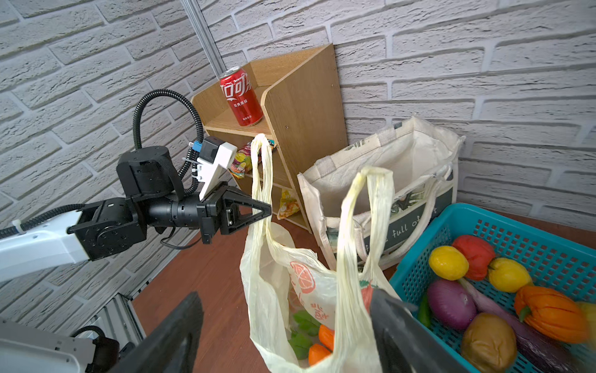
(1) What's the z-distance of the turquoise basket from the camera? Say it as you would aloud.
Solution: Thirty-six centimetres.
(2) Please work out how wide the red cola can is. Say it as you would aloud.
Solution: Six centimetres.
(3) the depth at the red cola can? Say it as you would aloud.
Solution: Forty-five centimetres.
